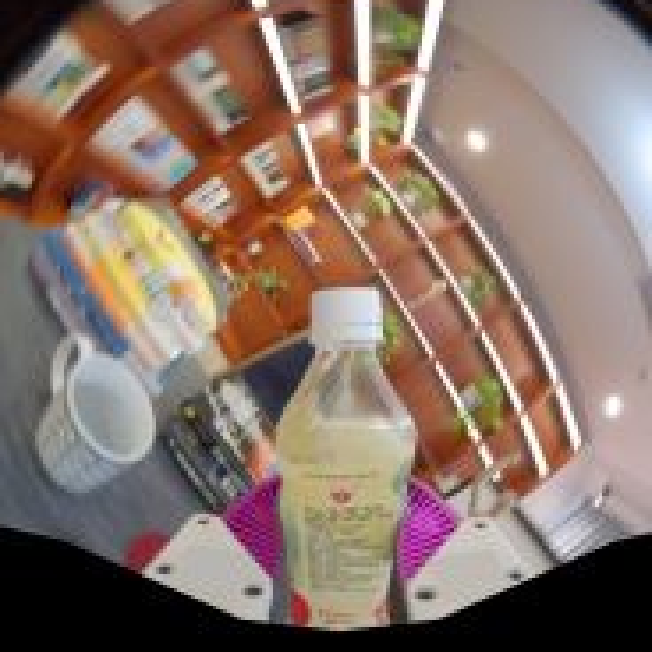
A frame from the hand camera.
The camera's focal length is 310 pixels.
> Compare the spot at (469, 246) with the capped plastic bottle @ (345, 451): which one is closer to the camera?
It's the capped plastic bottle @ (345, 451).
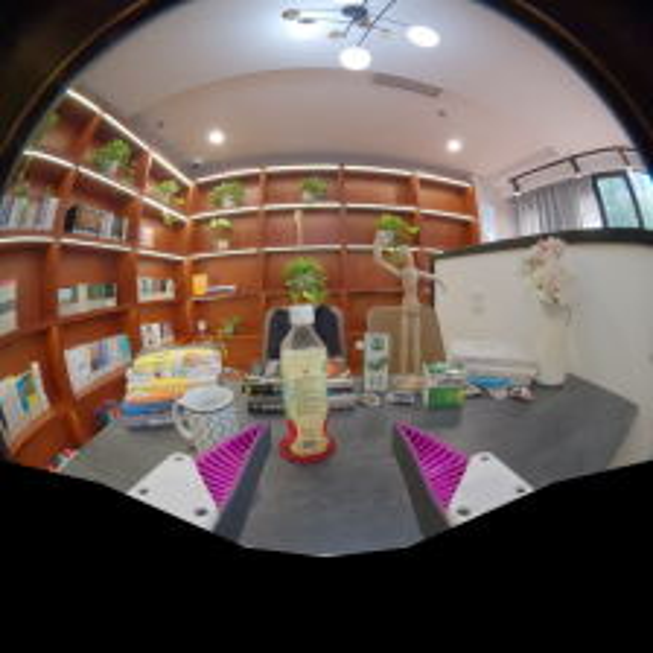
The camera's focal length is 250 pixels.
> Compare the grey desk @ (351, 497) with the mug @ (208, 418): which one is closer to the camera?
It's the grey desk.
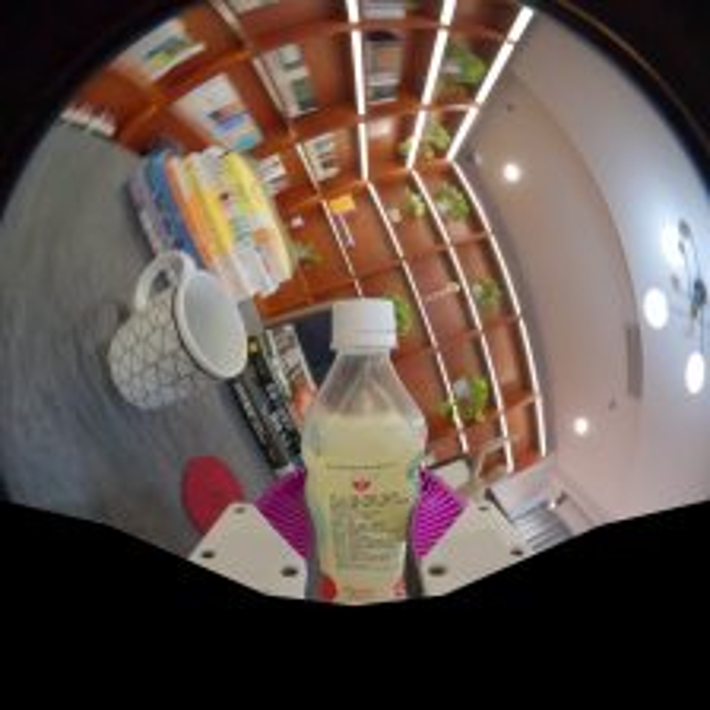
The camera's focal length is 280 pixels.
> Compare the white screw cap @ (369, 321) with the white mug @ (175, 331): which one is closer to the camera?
It's the white screw cap.
